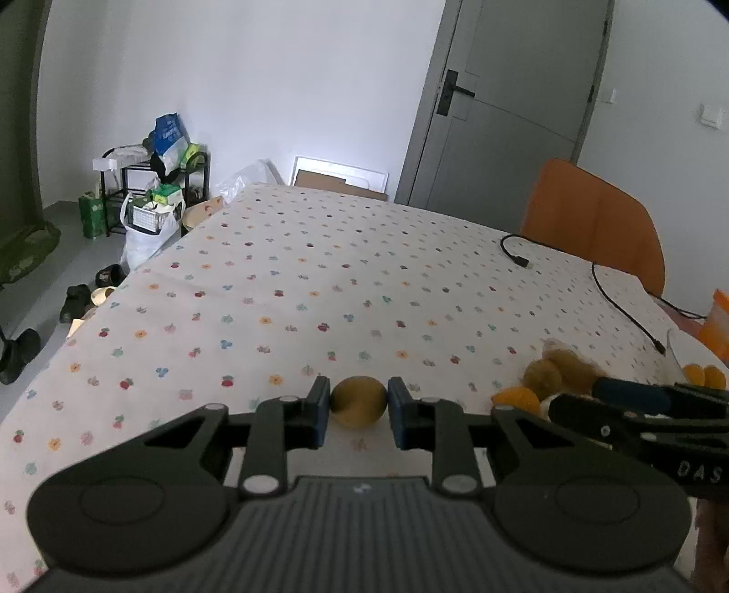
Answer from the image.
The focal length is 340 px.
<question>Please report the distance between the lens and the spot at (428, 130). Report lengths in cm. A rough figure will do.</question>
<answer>About 144 centimeters.</answer>
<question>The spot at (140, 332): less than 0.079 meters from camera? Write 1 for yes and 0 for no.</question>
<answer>0</answer>
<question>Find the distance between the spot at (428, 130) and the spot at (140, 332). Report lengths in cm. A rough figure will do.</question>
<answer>About 159 centimeters.</answer>
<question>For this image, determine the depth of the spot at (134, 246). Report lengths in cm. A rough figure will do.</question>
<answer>About 132 centimeters.</answer>
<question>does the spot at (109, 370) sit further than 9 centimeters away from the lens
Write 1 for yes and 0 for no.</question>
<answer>1</answer>
